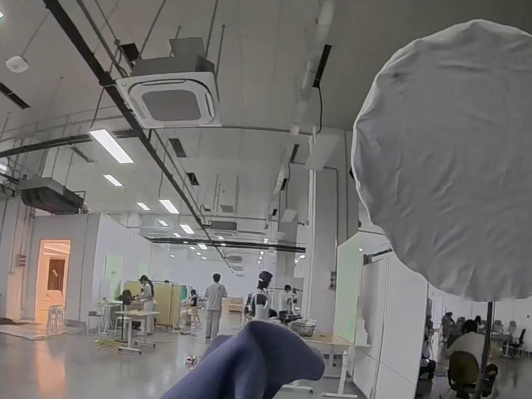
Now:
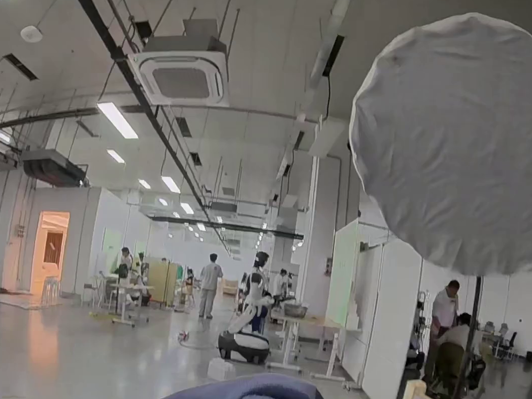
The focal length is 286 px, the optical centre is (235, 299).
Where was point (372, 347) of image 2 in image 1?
[383, 362]
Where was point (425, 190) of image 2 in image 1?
[435, 217]
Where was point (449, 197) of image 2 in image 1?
[461, 223]
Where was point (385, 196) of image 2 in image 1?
[392, 225]
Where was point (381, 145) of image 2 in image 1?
[386, 172]
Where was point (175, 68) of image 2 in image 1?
[164, 91]
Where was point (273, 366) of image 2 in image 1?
[284, 387]
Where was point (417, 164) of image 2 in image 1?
[426, 191]
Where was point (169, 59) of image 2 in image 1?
[158, 82]
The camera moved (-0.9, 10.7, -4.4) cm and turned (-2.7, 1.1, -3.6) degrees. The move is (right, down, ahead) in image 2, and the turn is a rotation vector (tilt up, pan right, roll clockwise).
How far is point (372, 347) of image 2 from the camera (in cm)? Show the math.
Same point in image 1: (383, 362)
Lens distortion: too large to triangulate
Depth by eye ≈ 288.2 cm
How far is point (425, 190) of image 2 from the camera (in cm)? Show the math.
Same point in image 1: (435, 217)
Lens distortion: too large to triangulate
Depth by eye ≈ 73.1 cm
